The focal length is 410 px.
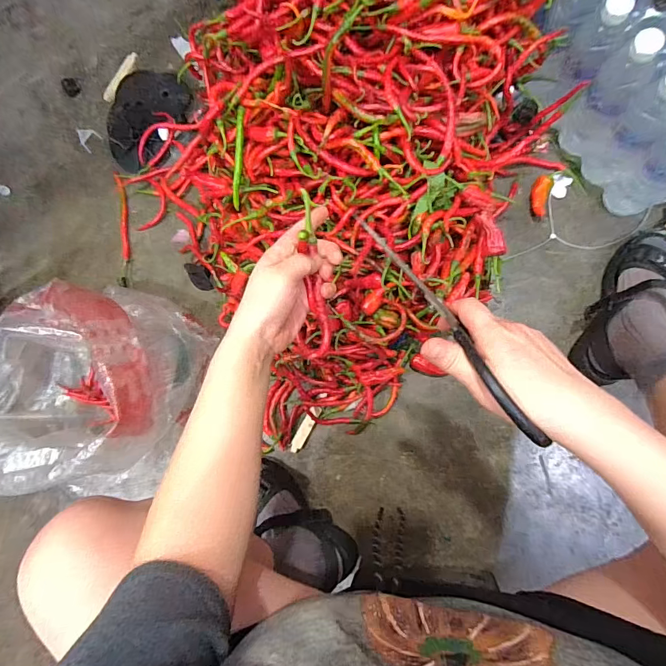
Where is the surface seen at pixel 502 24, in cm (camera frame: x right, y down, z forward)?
(23.6, -43.1, 56.8)

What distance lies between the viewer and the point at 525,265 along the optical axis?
27.31 inches

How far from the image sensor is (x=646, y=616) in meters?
0.305

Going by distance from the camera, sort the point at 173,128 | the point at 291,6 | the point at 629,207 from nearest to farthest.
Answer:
1. the point at 291,6
2. the point at 629,207
3. the point at 173,128

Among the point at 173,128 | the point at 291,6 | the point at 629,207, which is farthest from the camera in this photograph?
the point at 173,128

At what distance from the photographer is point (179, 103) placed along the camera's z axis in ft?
2.688

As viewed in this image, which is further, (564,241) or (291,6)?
(564,241)

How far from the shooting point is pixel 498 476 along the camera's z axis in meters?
0.667

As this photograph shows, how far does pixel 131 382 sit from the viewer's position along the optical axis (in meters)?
0.569

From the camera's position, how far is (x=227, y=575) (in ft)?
1.010

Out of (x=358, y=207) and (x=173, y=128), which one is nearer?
(x=358, y=207)

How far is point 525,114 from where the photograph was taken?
672 millimetres

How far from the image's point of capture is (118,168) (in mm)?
836

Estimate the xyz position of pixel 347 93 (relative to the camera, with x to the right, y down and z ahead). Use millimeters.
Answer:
(20, -327, 555)

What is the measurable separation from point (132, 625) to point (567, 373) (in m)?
0.311

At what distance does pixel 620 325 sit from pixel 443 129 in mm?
360

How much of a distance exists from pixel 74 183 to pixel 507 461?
0.995m

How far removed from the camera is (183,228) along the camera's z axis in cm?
79.7

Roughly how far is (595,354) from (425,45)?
1.615ft

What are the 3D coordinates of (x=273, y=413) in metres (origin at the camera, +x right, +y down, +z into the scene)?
(-0.106, 0.144, 0.731)

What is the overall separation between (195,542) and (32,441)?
1.680 ft

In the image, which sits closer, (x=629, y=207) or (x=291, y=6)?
(x=291, y=6)

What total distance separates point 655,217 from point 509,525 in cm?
54.8
